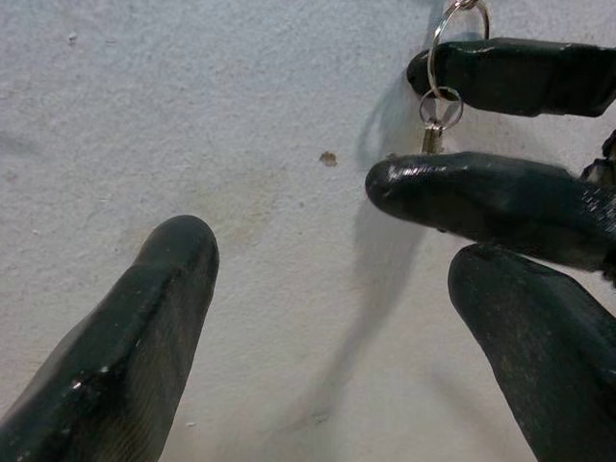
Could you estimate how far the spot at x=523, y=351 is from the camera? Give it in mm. About 75 millimetres from the camera.
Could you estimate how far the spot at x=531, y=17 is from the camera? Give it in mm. About 178 millimetres from the camera.
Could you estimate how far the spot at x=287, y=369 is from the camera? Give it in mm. About 237 millimetres from the camera.
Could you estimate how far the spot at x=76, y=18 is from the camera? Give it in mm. About 128 millimetres from the camera.
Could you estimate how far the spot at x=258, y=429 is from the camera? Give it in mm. About 253 millimetres from the camera.
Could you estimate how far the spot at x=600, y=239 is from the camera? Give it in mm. About 100 millimetres from the camera.
